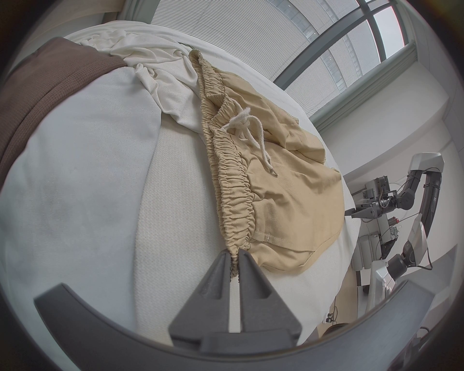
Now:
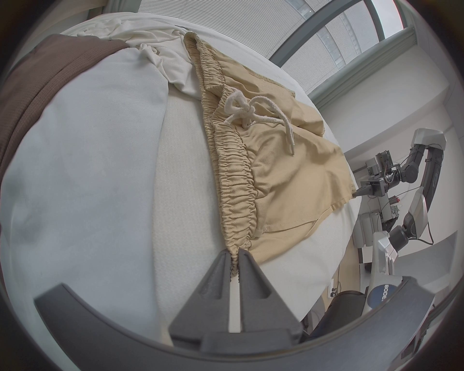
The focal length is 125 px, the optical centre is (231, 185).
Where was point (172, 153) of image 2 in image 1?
[159, 203]
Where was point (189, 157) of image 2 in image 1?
[177, 207]
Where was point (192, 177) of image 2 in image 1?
[179, 232]
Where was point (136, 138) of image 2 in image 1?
[119, 186]
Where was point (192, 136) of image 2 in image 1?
[183, 180]
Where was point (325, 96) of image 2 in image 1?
[326, 119]
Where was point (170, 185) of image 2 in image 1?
[155, 241]
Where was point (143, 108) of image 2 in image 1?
[129, 145]
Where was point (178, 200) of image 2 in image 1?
[163, 258]
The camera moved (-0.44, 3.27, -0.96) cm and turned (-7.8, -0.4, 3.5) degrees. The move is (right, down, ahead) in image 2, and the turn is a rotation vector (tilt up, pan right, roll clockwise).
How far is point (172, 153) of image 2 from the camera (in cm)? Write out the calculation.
In image 1: (159, 203)
Lens distortion: too large to triangulate
Estimated depth ≈ 10.1 cm
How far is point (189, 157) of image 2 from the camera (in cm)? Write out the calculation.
In image 1: (177, 207)
Lens distortion: small
Corrected for the turn = (177, 207) rotated by (7.8, 0.4, -3.5) degrees = (180, 193)
Disparity in y = 193 − 157 = 36 px
Pixels from centre = 193 − 185 = 8 px
Depth = (focal length × move down − pixels from centre × move ahead) / disparity = (125 × 3.27 − 8 × (-0.96)) / 36 = (408.75 − (-7.68)) / 36 = 416.43 / 36 = 11.6 cm
